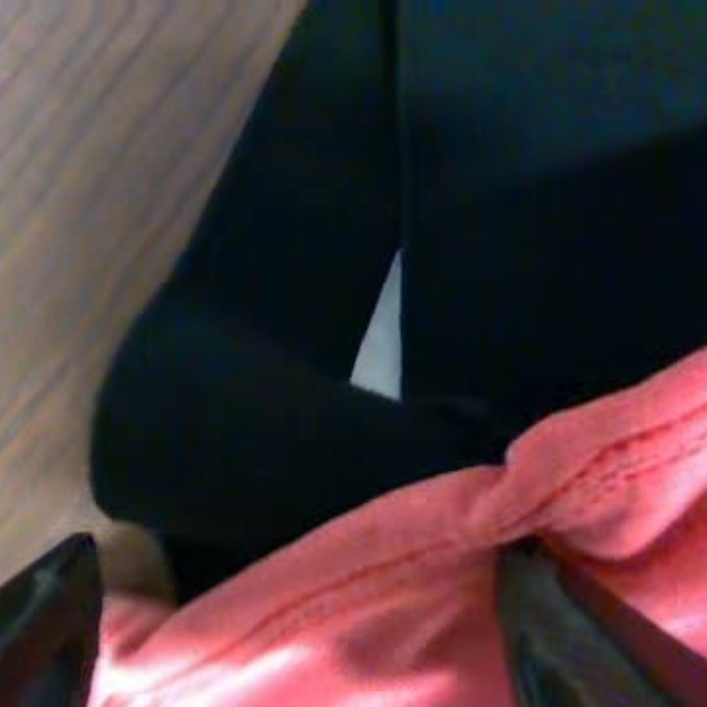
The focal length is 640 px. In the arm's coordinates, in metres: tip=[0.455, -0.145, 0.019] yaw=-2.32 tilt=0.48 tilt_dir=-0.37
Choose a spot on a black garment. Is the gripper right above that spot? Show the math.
Black garment: pixel (556, 195)
Spot straight below the gripper: (296, 579)
Gap right in the image ≈ 0.042 m
Gap up in the image ≈ 0.062 m
Image right, in the arm's axes = (cos(yaw), sin(yaw)) = (cos(-2.32), sin(-2.32)) = (-0.681, -0.732)
Image up, in the arm's axes = (-sin(yaw), cos(yaw)) = (0.732, -0.681)
Move = gap right * image right + gap up * image up = 0.042 * (-0.681, -0.732) + 0.062 * (0.732, -0.681) = (0.017, -0.073) m
Goal = tip + move = (0.455, -0.145) + (0.017, -0.073) = (0.472, -0.218) m
Distance to move = sqrt(0.017^2 + (-0.073)^2) = 0.075 m
Lined up (within 0.02 m)? 0.075 >= 0.02, so no
